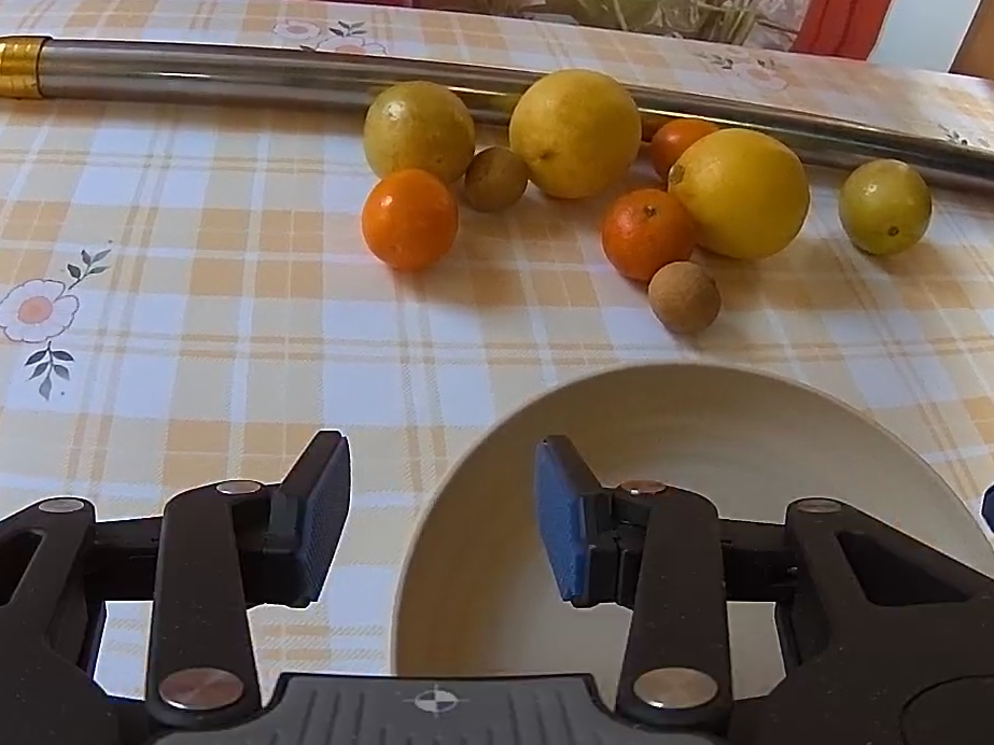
Side to side, the width of the small brown fruit at pixel 685,295 is about 2.9 centimeters.
When the small brown fruit at pixel 685,295 and the yellow-green fruit at pixel 886,207 are compared by camera distance, the farther is the yellow-green fruit.
Measured in 3D, the distance from the small brown fruit at pixel 685,295 to the yellow-green fruit at pixel 886,207 is 13.3 centimeters.
